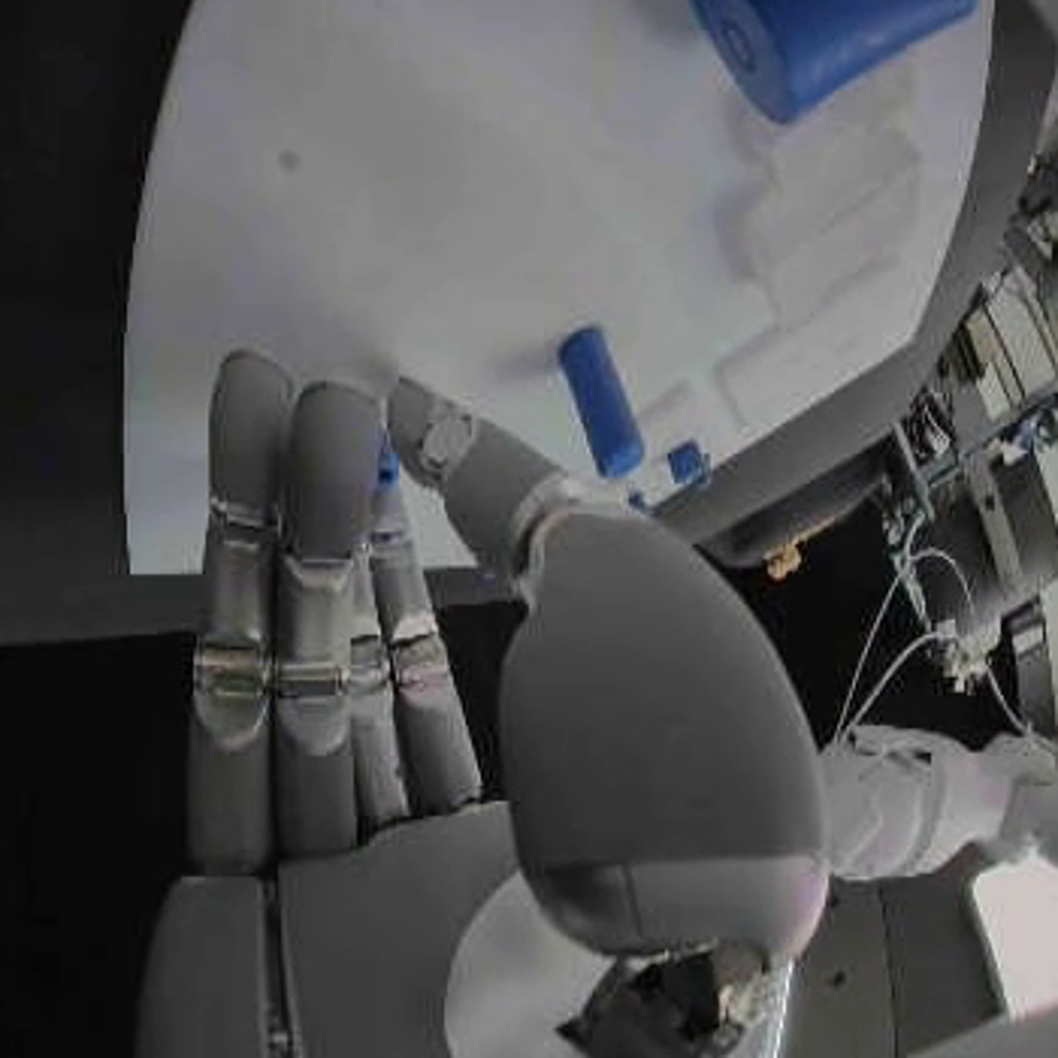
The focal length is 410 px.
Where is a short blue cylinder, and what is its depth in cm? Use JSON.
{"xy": [593, 379], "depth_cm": 11.9}
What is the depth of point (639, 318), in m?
0.14
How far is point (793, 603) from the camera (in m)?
2.25
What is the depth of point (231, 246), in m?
0.07
